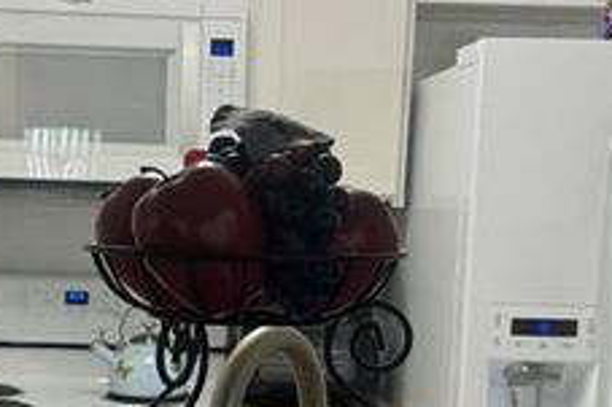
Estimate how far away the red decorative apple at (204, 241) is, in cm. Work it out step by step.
Opposite edges: (204, 160), (204, 320)
Real size ≈ 9.3 cm
Apparent size = 320 − 160 = 160 px
Focal length ≈ 1300 px
Distance from the camera = focal length × real size / apparent size = 1300 × 9.3 / 160 = 75.6 cm
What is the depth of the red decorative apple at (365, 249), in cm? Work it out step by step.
Opposite edges: (357, 188), (351, 308)
Real size ≈ 7.3 cm
Apparent size = √((357 − 351)² + (308 − 188)²) = 120 px
Distance from the camera = focal length × real size / apparent size = 1300 × 7.3 / 120 = 79.1 cm
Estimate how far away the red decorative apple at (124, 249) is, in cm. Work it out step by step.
Opposite edges: (145, 171), (137, 305)
Real size ≈ 8.2 cm
Apparent size = √((145 − 137)² + (305 − 171)²) = 134 px
Distance from the camera = focal length × real size / apparent size = 1300 × 8.2 / 134 = 79.6 cm
